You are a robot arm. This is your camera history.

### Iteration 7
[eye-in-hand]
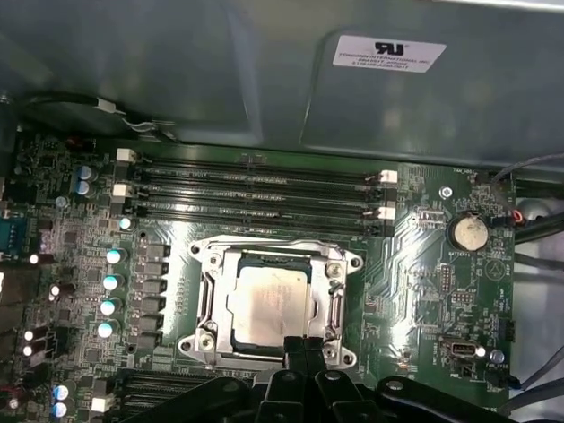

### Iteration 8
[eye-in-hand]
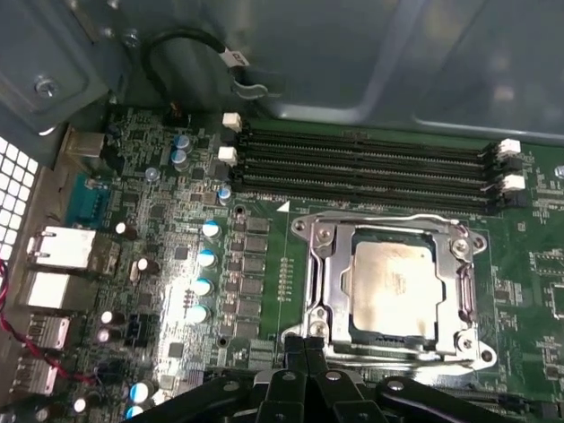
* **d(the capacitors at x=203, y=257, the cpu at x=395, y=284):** 3.6 inches
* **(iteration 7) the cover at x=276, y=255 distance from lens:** 8.0 inches
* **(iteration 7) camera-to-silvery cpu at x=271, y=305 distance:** 7.8 inches
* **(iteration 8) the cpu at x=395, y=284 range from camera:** 6.7 inches
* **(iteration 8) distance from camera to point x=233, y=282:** 6.9 inches
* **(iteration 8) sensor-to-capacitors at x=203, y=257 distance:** 6.7 inches
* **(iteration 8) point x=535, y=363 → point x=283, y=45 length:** 7.5 inches
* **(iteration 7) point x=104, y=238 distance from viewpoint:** 8.2 inches
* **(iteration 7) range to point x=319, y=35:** 3.9 inches
